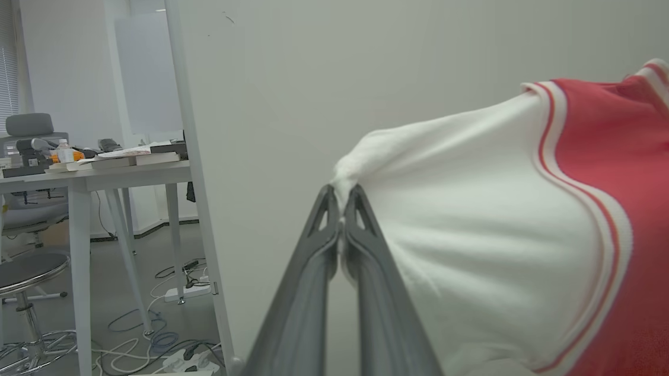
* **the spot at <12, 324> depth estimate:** 52.5 in
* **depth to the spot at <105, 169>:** 29.4 in
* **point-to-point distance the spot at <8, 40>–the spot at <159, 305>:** 107.3 in
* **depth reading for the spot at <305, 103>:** 21.7 in
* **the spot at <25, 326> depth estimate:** 40.9 in
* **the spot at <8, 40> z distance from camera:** 86.8 in
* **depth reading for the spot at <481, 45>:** 20.7 in
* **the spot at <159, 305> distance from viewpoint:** 61.7 in
